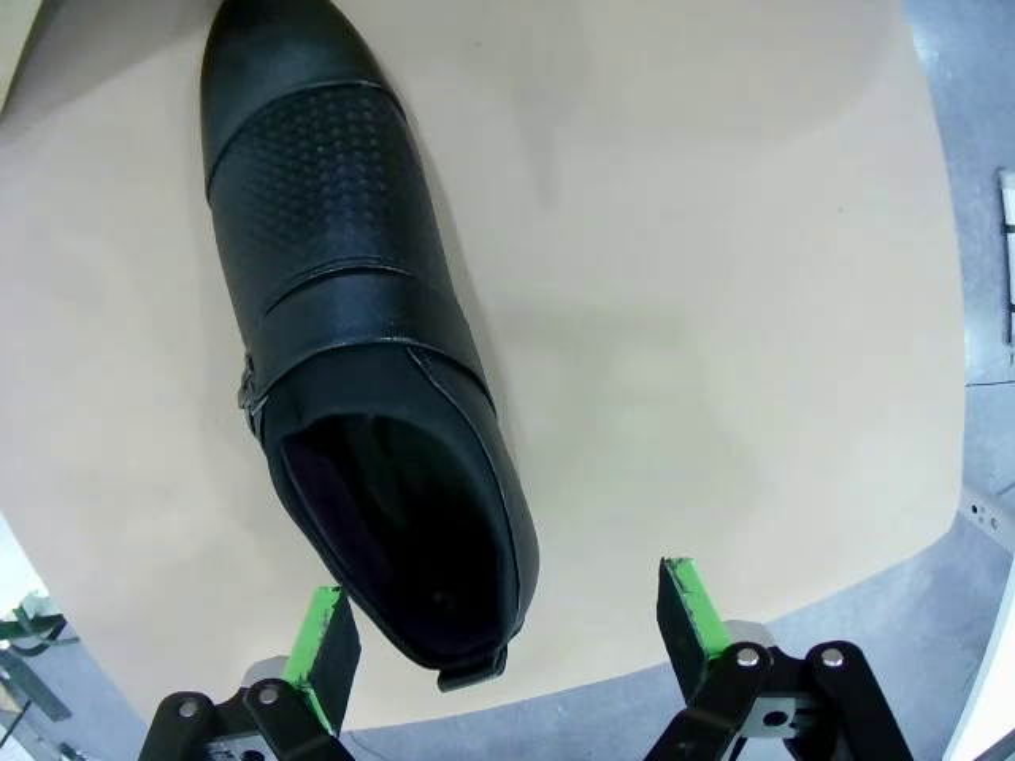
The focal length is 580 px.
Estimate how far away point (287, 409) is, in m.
0.148
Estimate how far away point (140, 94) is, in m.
0.203
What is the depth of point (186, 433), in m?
0.256
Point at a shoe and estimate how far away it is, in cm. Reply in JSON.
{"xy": [365, 395], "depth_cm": 14.3}
